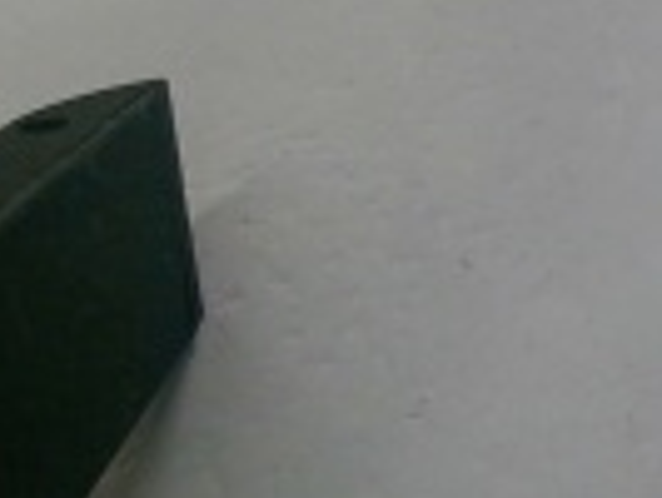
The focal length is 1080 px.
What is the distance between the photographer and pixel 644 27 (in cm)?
10.6

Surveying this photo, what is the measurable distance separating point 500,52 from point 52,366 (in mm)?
53

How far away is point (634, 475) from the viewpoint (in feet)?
0.298

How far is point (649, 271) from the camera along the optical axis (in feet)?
0.318

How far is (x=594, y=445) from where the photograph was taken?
9.3 centimetres

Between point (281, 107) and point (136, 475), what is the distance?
0.036m

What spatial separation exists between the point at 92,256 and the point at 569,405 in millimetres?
41

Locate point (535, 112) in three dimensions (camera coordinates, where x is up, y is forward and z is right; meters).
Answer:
(0.013, 0.105, 0.020)

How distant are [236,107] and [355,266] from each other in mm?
21

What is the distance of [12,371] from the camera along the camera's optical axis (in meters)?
0.074

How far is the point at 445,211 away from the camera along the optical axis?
103mm

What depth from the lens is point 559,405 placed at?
0.310ft

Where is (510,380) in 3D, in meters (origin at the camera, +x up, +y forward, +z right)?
(-0.012, 0.096, 0.016)

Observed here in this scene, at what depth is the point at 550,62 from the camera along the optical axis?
4.19 inches

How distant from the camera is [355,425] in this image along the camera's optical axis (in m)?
0.098

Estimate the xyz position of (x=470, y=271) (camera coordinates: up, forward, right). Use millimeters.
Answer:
(-2, 101, 13)
